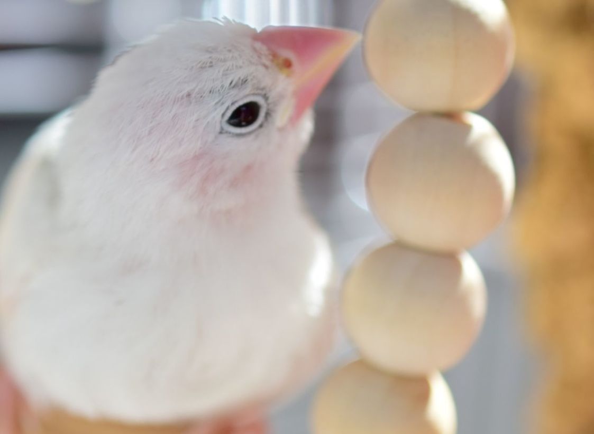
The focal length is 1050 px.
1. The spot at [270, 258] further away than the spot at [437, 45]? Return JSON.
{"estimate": true}
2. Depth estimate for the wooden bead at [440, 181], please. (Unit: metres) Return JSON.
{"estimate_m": 0.099}
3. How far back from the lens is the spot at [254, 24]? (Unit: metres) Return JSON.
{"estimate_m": 0.113}
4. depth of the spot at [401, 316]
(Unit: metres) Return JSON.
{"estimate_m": 0.102}
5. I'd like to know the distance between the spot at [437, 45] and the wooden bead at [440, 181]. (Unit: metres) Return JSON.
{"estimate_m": 0.013}
